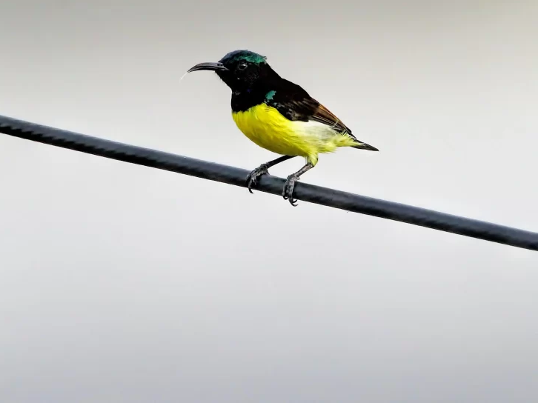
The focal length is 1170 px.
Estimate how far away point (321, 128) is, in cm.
52.2
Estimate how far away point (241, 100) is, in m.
0.520
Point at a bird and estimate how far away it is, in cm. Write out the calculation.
Position in the image: (278, 115)
Opposite edges: (218, 61), (319, 154)
Apparent size = √((319 − 218)² + (154 − 61)²) = 137 px
Actual size ≈ 6.1 cm
Depth = focal length × actual size / apparent size = 1170 × 6.1 / 137 = 52.1 cm
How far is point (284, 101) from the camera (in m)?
0.514
